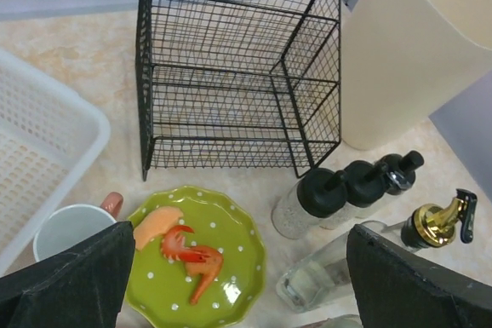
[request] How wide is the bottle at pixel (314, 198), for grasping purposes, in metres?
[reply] 0.056
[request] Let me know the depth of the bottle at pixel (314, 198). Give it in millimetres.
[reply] 458
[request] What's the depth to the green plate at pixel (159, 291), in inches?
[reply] 17.7
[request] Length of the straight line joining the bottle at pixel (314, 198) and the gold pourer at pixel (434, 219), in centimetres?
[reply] 17.7
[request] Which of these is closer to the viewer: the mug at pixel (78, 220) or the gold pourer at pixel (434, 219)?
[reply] gold pourer
